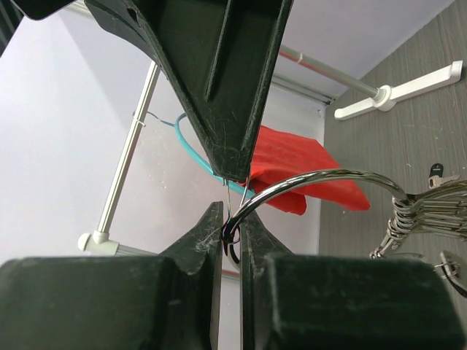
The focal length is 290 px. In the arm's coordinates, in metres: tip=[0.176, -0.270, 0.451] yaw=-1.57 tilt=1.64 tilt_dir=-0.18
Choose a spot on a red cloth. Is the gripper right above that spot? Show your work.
Red cloth: at (284, 154)
Going straight down, the gripper lands: right of the picture
Gap right in the picture ≈ -0.161 m
Gap up in the picture ≈ 0.340 m
Picture right, in the arm's axes = (cos(yaw), sin(yaw)) = (cos(-1.57), sin(-1.57)) = (0.001, -1.000)
Picture up, in the arm's axes = (-sin(yaw), cos(yaw)) = (1.000, 0.001)
Move = gap right × picture right + gap up × picture up = -0.161 × (0.001, -1.000) + 0.340 × (1.000, 0.001) = (0.340, 0.161) m
Target = tip + move = (0.176, -0.270) + (0.340, 0.161) = (0.516, -0.109) m
Distance to move = √(0.340² + 0.161²) = 0.376 m
Lined up (within 0.02 m)? 0.376 ≥ 0.02, so no
